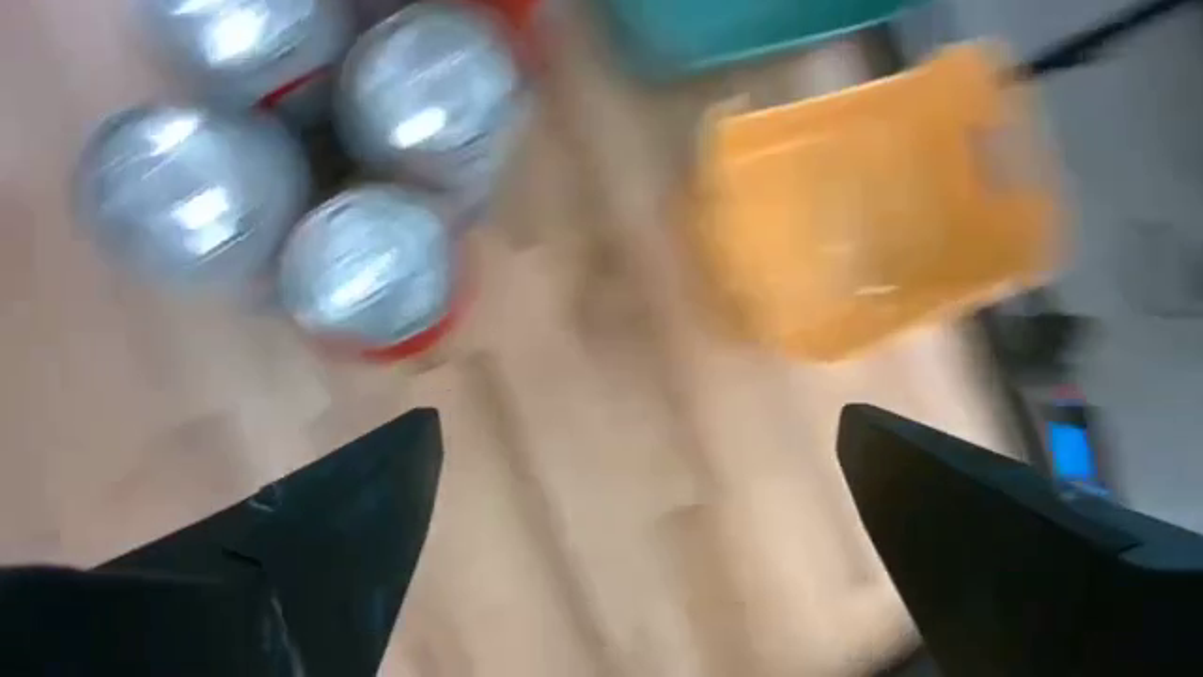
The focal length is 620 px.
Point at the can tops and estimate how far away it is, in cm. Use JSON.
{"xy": [367, 273], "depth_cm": 20.4}
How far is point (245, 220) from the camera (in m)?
0.199
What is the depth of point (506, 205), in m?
0.343
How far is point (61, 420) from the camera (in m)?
0.281
